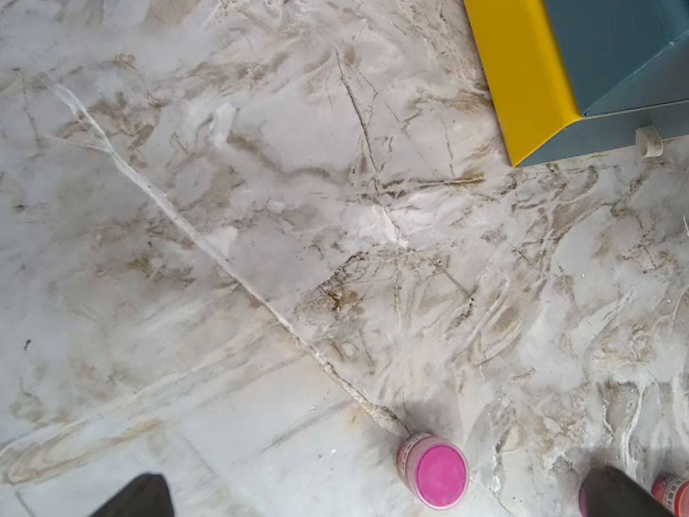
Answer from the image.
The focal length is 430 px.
Compute the lateral displacement of the magenta can at pixel (433, 470) from the center of the fingertips. Answer in m. Answer in JSON. Use signs: + is right.
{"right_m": 0.031}
Project the fingertip-to-magenta can at pixel (433, 470) vector onto the approach axis: how long is it (m)? Answer in JSON.
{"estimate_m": 0.096}
